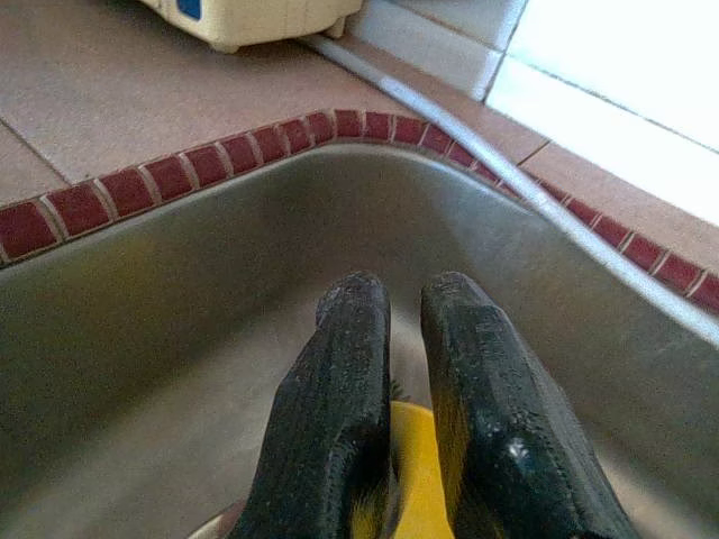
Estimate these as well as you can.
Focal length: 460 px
how far away is point (629, 304) from the camera in this shot
(in inches) No need to be exact. 9 inches
Point (463, 494) and point (586, 137): distance? (in inches) No need to be exact. 12 inches
Guess how far point (147, 94) is from the lens. (in inches) No need to be exact. 9 inches
Distance of point (188, 34) relative to point (79, 91)? (in inches) No need to be exact. 4 inches
Is point (703, 25) or point (463, 494) the nearer one? Point (463, 494)
